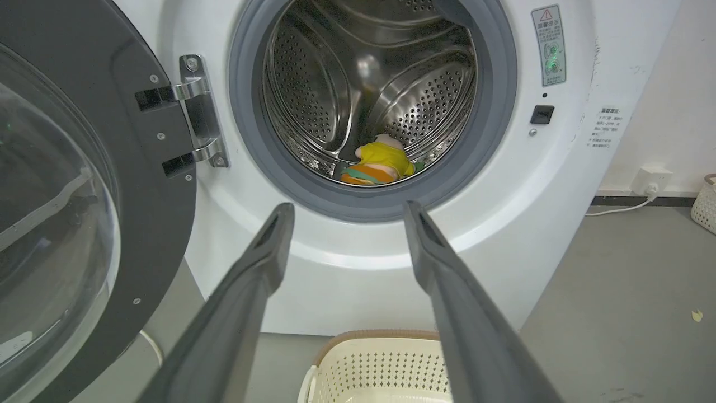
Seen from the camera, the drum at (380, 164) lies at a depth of 56.3 centimetres.
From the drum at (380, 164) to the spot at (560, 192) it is 31.2 centimetres.
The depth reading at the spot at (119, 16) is 22.9 centimetres.
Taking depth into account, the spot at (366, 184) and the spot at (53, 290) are 41.3 centimetres apart.
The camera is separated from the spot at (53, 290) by 25.3 centimetres.
